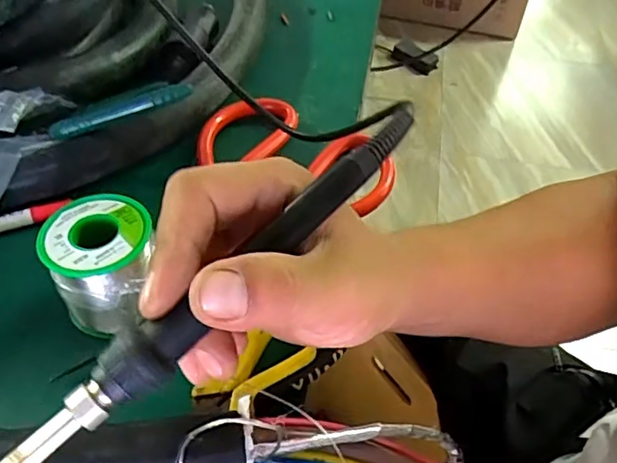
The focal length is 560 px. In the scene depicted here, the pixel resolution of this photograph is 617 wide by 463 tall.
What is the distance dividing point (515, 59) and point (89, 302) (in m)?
2.121

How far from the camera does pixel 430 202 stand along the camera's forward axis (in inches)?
66.06

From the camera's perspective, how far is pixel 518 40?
7.058 feet

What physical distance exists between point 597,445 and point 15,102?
424mm

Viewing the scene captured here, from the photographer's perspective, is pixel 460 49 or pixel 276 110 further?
pixel 460 49

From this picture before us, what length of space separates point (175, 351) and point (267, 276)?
0.040 metres

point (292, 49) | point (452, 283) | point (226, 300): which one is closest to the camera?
point (226, 300)

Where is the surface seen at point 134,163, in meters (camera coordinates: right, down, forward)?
(-0.116, -0.046, 0.377)

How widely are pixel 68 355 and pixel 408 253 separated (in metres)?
0.182

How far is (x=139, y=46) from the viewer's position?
0.446 m

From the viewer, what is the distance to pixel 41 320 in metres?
0.306

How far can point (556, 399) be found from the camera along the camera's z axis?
52.9 centimetres

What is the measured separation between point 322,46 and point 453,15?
180.3cm

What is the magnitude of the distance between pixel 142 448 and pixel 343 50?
1.326ft

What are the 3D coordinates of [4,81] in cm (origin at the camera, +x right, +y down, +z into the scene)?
(-19.6, -9.7, 36.4)

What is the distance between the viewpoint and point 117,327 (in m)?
0.298

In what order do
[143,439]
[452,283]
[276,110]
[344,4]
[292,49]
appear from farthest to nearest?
[344,4]
[292,49]
[276,110]
[452,283]
[143,439]

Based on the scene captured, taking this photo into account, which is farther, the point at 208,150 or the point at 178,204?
the point at 208,150

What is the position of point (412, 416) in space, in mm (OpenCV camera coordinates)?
(129, 229, 698)

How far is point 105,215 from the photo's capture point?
28.7 cm

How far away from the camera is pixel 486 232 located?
307 millimetres

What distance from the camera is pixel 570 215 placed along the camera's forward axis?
1.072ft

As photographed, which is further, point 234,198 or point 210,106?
point 210,106
